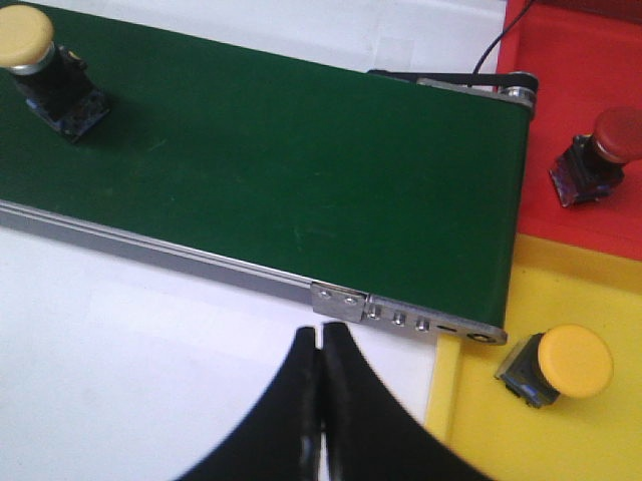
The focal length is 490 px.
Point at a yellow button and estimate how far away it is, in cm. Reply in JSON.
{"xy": [574, 356], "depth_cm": 26.2}
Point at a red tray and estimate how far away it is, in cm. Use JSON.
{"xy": [585, 55], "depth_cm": 42.8}
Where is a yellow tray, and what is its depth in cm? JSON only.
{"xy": [585, 440], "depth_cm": 31.4}
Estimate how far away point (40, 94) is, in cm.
28.6
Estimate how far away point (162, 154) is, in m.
0.318
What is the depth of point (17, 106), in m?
0.330
